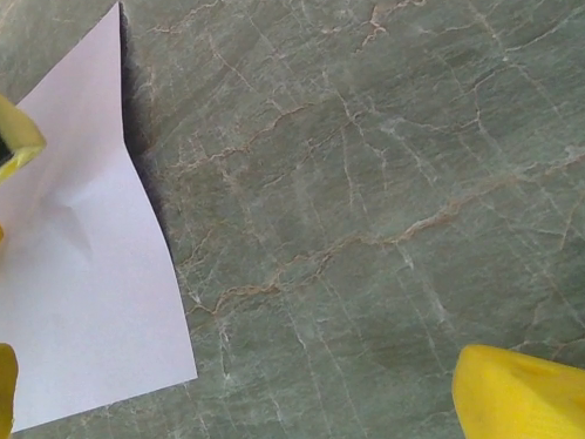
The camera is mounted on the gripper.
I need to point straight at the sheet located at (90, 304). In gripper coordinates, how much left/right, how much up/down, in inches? 2.8 left / 2.8 down
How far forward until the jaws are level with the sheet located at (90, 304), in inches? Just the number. 4.2
